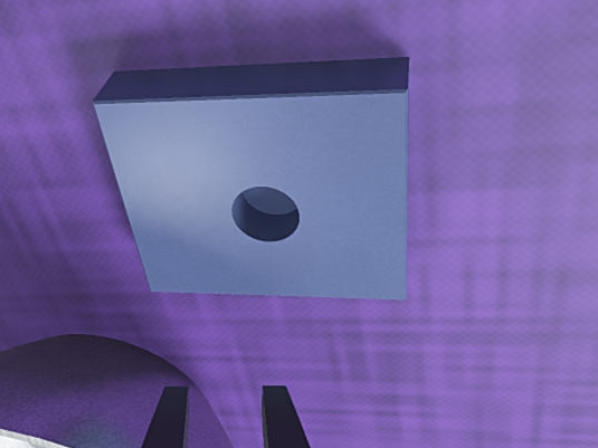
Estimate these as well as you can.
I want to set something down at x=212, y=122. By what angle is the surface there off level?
0°
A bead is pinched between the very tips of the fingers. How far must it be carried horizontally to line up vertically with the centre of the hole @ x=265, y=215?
0.018 metres
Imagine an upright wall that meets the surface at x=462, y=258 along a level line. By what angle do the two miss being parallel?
90°
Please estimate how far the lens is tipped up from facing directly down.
39°
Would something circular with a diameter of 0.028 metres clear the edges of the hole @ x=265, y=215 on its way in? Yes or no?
no
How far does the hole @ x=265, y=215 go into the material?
0.010 metres
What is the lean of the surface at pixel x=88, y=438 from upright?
15°
